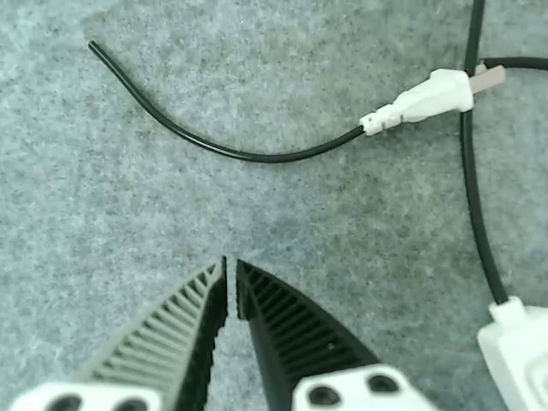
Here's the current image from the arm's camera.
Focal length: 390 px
Query: Let me know the depth of the point at <299, 64>. Give it in cm.
Result: 12.8 centimetres
Query: Along the viewing direction, how far away is the point at <336, 228>, in cm?
Result: 12.7 centimetres
Query: How far is the point at <369, 231> located from the point at <535, 350>, in cm?
Result: 6.3 centimetres
Query: What is the distance between the camera and the point at <369, 231>, in cm?
Result: 12.7 centimetres
Query: Find the depth of the point at <535, 350>. Give it in cm.
Result: 12.1 centimetres
Query: What depth does the camera see the point at <236, 180> at, in cm?
Result: 12.8 centimetres
Query: what is distance of the point at <160, 265> to the camera
Give it in cm.
Result: 12.8 centimetres
